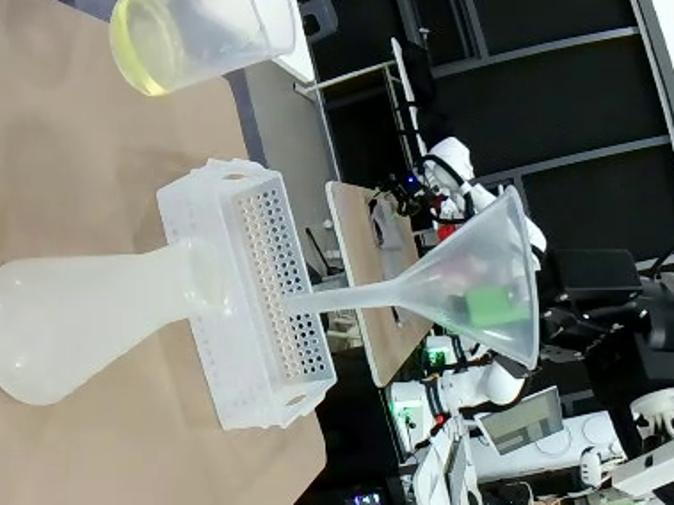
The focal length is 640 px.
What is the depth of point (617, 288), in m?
0.365
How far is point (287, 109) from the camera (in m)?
4.050
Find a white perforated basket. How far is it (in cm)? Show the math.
Position in the image: (256, 393)
Endpoints: (211, 160), (284, 426)
Size in pixels = sqrt((284 - 211)^2 + (426 - 160)^2) = 276 px
Physical size ≈ 28.8 cm
Distance from the camera = focal length * physical size / size in pixels = 640 * 28.8 / 276 = 66.8 cm
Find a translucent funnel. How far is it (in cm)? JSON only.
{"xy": [473, 283], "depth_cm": 34.0}
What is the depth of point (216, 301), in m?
0.373
